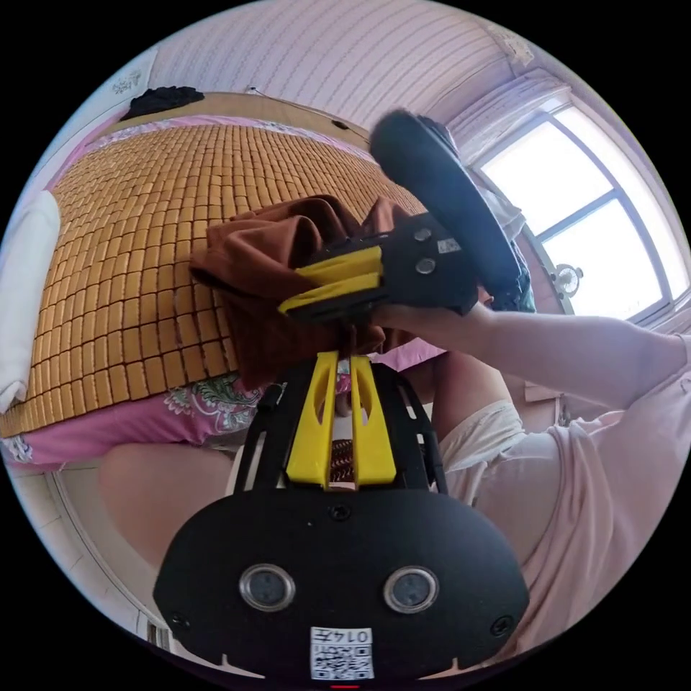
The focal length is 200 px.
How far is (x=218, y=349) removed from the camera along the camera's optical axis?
204 mm

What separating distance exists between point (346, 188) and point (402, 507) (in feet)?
2.238

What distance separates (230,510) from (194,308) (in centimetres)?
24.1

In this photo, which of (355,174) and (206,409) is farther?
(355,174)

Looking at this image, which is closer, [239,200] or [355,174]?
[239,200]

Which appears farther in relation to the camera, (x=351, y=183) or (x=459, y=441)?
(x=351, y=183)

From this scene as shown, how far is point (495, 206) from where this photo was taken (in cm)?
54.1

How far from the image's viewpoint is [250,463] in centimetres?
6.2

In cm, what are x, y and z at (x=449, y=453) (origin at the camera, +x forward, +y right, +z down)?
(31.5, 18.3, 18.1)

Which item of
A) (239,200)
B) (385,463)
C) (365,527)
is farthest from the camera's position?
(239,200)

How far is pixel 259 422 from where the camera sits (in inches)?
2.98

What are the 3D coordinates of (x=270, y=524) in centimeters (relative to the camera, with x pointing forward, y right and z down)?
(4.1, -2.2, 4.7)

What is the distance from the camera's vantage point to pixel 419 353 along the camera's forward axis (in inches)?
16.02

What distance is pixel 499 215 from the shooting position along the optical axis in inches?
21.32

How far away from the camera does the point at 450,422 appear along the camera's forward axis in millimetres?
371

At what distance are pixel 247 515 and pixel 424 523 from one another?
1.96 inches

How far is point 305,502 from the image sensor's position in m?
0.048

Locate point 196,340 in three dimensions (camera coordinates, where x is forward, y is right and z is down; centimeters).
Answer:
(19.3, -17.5, -1.5)

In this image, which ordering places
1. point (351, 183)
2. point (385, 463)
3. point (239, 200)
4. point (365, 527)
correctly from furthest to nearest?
1. point (351, 183)
2. point (239, 200)
3. point (385, 463)
4. point (365, 527)

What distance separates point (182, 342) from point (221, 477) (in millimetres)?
171

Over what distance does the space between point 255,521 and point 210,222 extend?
369mm

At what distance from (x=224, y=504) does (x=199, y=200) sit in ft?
1.396

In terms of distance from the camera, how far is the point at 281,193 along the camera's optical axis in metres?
0.333
